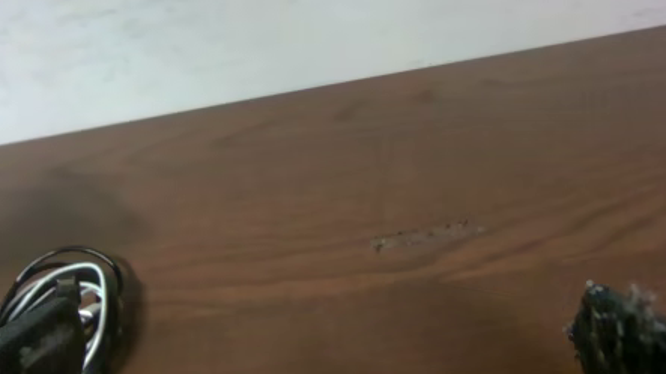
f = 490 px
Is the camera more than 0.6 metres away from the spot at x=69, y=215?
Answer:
No
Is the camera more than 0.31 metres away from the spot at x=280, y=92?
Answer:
Yes
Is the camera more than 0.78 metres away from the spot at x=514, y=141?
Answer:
No
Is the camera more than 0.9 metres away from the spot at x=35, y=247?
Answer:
No
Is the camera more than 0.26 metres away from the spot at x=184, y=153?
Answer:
Yes
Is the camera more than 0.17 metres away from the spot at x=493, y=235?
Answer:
Yes
